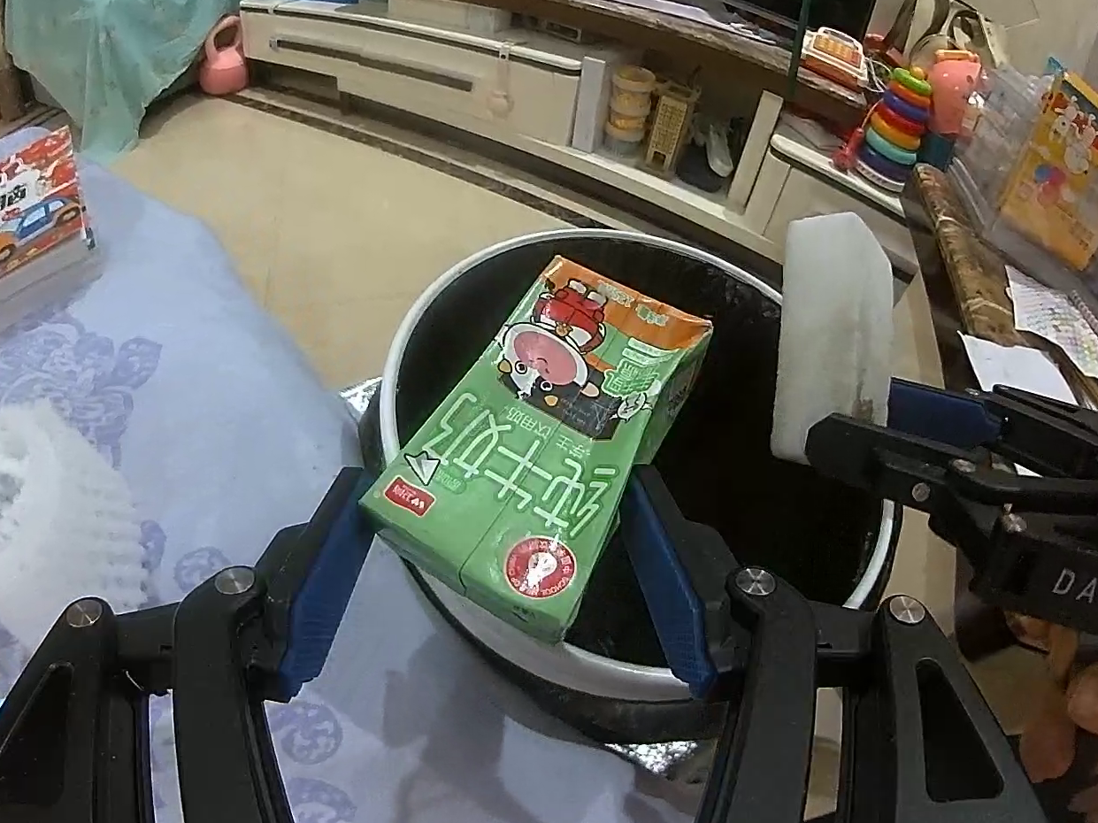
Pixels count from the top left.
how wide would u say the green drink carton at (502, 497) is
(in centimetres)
A gripper closing on the green drink carton at (502, 497) needs an opening of about 4.1 cm.
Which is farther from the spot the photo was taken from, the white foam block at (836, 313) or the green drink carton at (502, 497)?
Ranking the white foam block at (836, 313) and the green drink carton at (502, 497) by depth, the farther comes out as the white foam block.
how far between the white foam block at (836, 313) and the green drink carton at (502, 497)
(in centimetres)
The actual distance between the white foam block at (836, 313) and the green drink carton at (502, 497) is close to 11.6 cm.
